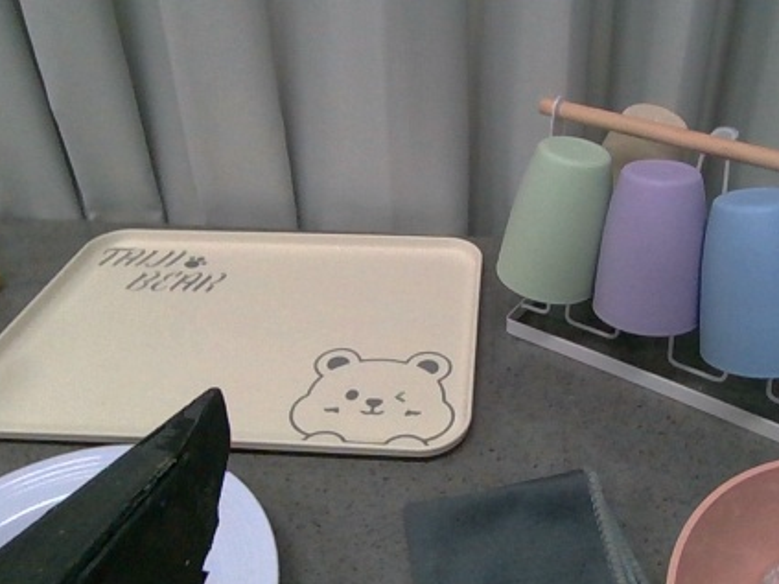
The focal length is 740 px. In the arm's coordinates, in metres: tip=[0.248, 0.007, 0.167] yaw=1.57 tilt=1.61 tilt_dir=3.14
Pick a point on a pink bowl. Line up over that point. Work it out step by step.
Pink bowl: pixel (750, 573)
Going straight down, the gripper lands: below the picture
Error right in the picture ~ 0.132 m
Error up in the picture ~ 0.168 m
Picture right, in the arm's axes = (cos(yaw), sin(yaw)) = (cos(1.57), sin(1.57)) = (0.001, 1.000)
Picture up, in the arm's axes = (-sin(yaw), cos(yaw)) = (-1.000, 0.001)
Move = error right * picture right + error up * picture up = 0.132 * (0.001, 1.000) + 0.168 * (-1.000, 0.001) = (-0.168, 0.132) m
Target = tip + move = (0.248, 0.007) + (-0.168, 0.132) = (0.080, 0.139) m
Distance to move = sqrt((-0.168)**2 + 0.132**2) = 0.214 m
Lined up before moving (within 0.02 m)? 0.214 >= 0.02, so no
